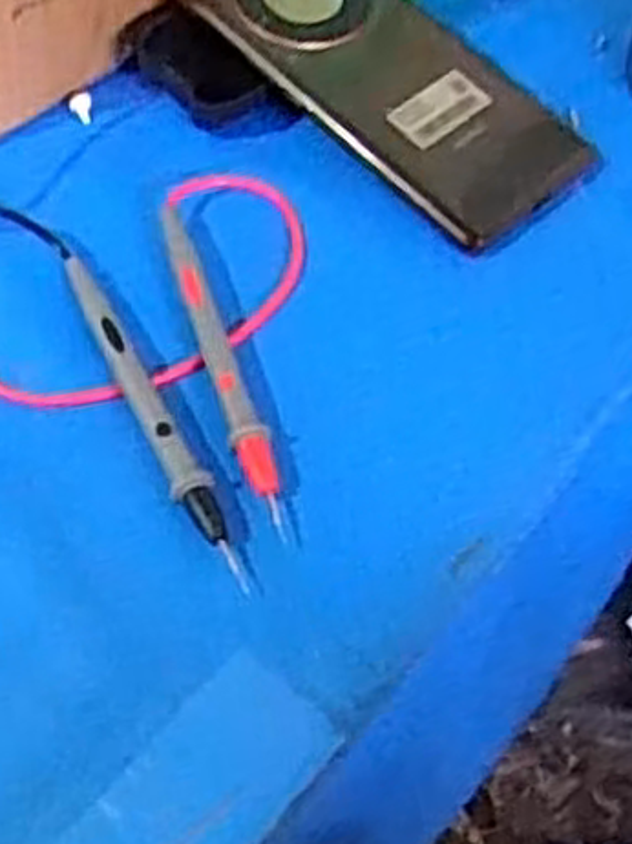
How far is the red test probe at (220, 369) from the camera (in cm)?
45.2
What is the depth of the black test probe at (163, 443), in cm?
43.9
